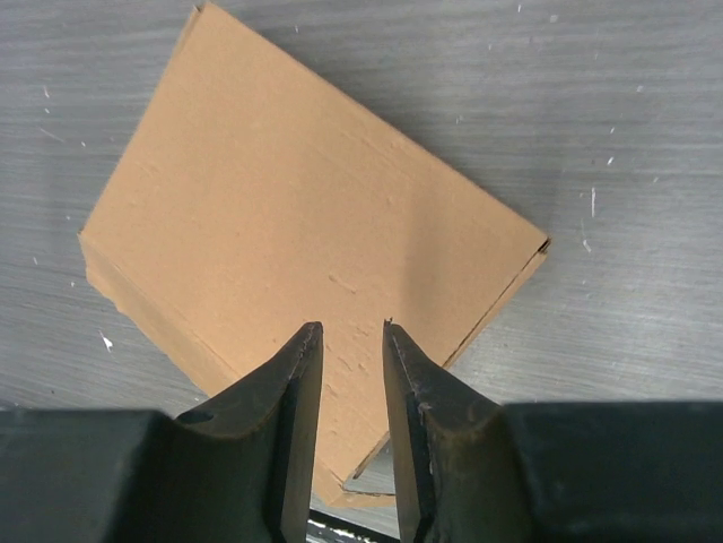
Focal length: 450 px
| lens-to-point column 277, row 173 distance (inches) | 10 |
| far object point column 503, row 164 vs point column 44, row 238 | point column 44, row 238 |
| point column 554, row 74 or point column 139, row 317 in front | point column 554, row 74 |
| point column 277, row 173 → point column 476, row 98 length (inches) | 5 |
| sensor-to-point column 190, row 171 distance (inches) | 11 |
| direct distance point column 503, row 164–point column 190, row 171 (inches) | 8 |
